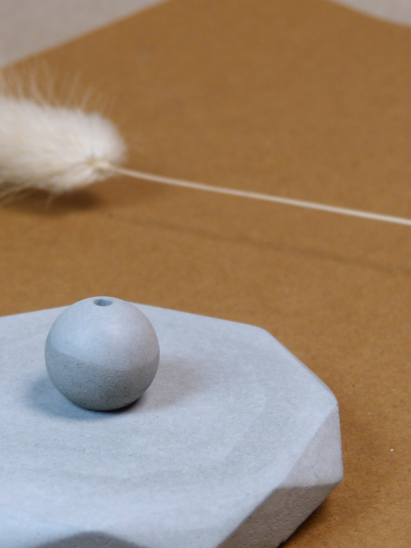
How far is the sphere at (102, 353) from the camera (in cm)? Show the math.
Edges: (44, 353), (159, 353)
Actual span ≈ 2.3 cm
Apparent span = 159 - 44 = 115 px
Focal length ≈ 1590 px
Distance from the camera = focal length × actual span / apparent span = 1590 × 2.3 / 115 = 31.8 cm
